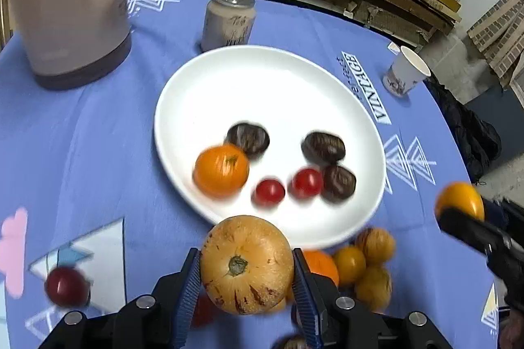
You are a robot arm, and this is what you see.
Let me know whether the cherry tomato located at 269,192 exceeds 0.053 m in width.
Nope.
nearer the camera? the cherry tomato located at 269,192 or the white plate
cherry tomato
